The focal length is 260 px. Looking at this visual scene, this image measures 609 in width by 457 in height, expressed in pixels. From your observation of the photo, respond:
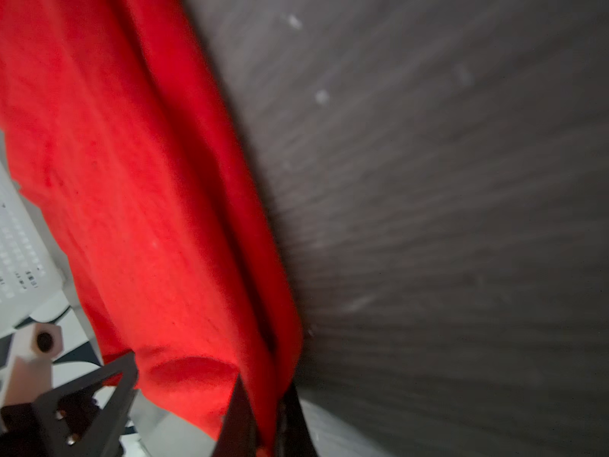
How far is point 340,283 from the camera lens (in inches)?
2.53

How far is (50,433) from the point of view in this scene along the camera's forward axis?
17.4 cm

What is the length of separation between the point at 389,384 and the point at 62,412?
0.865 ft

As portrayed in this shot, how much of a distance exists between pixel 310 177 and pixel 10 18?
0.362ft

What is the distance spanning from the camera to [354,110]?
4.7 cm

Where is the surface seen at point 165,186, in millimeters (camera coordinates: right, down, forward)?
(-36, -10, 62)

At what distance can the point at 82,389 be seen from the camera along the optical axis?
0.635 ft

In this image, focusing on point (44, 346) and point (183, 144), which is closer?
point (183, 144)

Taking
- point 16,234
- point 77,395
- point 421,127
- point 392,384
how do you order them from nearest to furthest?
1. point 421,127
2. point 392,384
3. point 77,395
4. point 16,234

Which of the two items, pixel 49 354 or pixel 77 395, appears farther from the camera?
pixel 49 354

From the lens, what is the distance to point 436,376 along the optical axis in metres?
0.060

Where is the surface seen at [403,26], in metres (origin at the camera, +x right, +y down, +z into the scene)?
(0.014, -0.028, 0.040)

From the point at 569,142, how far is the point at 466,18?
0.066 feet

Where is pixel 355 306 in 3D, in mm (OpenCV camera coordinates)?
(12, 18, 65)

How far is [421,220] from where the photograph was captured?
4.8 centimetres

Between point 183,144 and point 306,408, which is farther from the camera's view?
point 306,408

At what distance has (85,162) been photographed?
8.3cm

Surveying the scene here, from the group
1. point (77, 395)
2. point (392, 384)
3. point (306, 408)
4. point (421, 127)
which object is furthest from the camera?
point (77, 395)

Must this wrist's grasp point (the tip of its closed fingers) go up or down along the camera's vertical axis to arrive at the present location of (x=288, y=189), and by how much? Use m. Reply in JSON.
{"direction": "up", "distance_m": 0.059}

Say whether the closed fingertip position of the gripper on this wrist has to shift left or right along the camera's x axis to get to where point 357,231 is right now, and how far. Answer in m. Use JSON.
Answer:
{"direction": "right", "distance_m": 0.022}

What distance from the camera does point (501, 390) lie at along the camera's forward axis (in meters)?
0.053

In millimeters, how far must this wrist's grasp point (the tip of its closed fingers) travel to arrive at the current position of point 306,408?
18

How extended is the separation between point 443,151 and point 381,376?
0.179ft

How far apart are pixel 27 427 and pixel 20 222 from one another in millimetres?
308

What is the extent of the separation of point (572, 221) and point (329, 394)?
7.6 cm

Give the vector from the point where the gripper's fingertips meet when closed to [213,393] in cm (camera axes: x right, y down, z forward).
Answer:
(-3.5, 2.6, 3.0)

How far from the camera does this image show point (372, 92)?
0.146 feet
